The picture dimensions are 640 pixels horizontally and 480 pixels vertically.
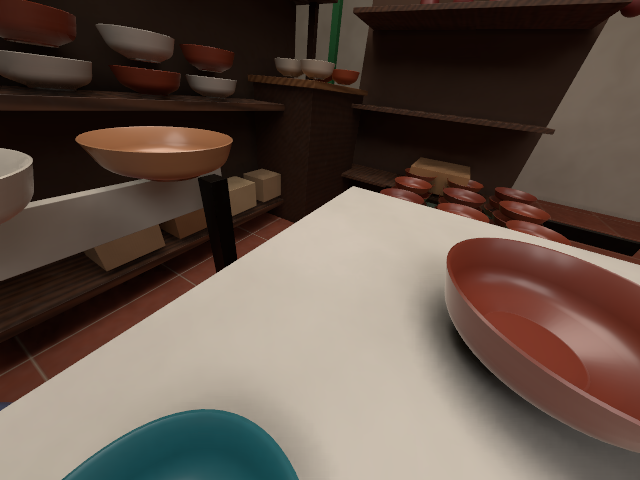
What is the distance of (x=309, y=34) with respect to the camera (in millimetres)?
1820

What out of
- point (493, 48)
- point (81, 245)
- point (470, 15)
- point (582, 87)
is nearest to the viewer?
point (81, 245)

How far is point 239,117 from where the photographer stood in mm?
1703

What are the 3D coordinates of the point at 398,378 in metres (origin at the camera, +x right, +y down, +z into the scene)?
(0.066, 0.117, 0.192)

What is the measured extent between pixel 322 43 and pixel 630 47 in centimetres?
375.3

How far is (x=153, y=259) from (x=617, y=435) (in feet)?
4.726

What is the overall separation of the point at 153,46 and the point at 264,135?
0.895 m

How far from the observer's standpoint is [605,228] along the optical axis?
260.2 centimetres

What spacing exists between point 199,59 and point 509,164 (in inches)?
94.50

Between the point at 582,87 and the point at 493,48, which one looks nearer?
the point at 493,48

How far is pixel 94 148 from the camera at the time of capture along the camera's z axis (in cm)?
39.2

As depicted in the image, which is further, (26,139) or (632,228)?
(632,228)

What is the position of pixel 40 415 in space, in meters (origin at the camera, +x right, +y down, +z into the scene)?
(-0.184, 0.116, 0.150)

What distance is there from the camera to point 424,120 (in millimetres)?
2138

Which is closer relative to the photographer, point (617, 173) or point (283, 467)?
point (283, 467)

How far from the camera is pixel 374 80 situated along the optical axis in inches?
86.66

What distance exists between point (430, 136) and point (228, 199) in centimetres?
214.8

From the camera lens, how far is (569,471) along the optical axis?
0.498 feet

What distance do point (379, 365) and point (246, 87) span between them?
6.572 feet

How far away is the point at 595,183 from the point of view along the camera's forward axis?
2938mm

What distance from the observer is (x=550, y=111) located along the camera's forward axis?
171.9 centimetres

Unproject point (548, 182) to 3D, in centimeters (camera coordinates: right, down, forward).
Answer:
(317.6, -79.9, 315.7)

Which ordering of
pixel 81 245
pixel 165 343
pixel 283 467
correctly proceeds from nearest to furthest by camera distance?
pixel 283 467, pixel 165 343, pixel 81 245
